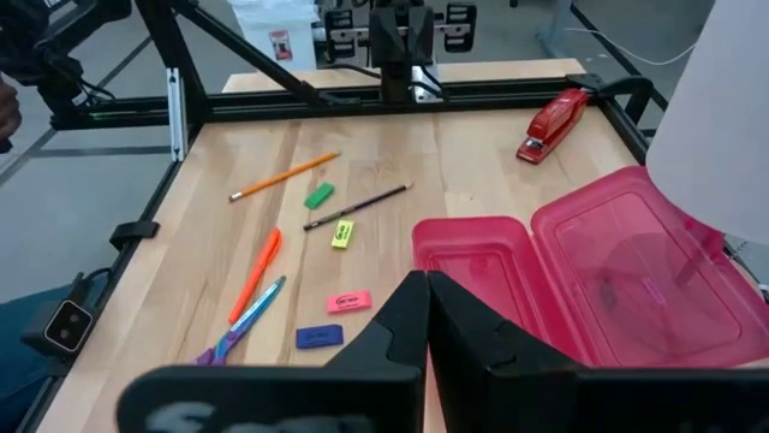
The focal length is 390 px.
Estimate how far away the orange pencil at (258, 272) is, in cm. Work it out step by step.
Actual size ≈ 13.2 cm
Opposite edges: (233, 323), (279, 230)
Size in pixels = sqrt((279 - 233)^2 + (323 - 230)^2) = 104 px
Depth = focal length * actual size / size in pixels = 390 * 13.2 / 104 = 49.5 cm
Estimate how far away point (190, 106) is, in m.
0.69
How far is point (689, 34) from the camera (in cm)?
262.5
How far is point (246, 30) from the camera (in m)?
2.08
